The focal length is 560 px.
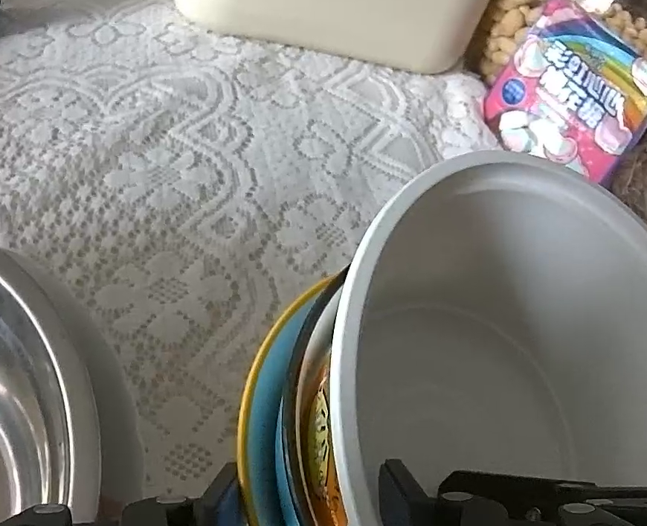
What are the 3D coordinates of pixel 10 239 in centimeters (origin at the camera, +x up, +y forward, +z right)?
(1.6, 23.6, -14.9)

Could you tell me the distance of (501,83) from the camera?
415 mm

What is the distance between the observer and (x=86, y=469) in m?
0.13

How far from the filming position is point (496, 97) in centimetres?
42.0

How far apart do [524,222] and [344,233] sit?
0.15 meters

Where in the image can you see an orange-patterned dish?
[323,443]

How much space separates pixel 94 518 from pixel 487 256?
13.9 cm

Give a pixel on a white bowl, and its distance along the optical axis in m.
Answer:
(535, 369), 0.188 m

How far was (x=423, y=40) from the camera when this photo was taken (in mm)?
413

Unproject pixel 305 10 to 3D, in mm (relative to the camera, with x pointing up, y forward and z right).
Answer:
(190, 387, -13)

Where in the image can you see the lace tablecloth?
[178, 175]

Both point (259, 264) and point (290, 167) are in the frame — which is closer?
point (259, 264)

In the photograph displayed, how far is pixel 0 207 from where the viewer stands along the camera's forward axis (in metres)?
0.24

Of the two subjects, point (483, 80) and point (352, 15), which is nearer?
point (352, 15)

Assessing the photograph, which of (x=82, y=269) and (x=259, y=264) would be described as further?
(x=259, y=264)

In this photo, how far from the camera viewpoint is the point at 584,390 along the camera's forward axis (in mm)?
179

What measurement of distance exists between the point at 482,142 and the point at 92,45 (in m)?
0.29

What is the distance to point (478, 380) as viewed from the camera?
0.18 metres

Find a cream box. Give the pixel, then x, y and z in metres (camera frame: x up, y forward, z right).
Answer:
(326, 4), at (0.193, 0.384, 0.003)

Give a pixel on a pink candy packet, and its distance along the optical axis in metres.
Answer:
(572, 101), 0.376 metres

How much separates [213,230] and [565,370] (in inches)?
6.97

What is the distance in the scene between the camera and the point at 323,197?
12.40 inches
